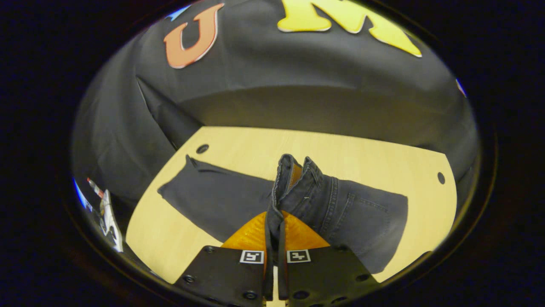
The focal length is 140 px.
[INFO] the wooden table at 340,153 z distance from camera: 32.3 cm
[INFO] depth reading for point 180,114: 49.2 cm
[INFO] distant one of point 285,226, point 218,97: point 218,97
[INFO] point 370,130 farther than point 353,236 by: 16.8 cm
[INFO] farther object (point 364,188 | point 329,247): point 364,188
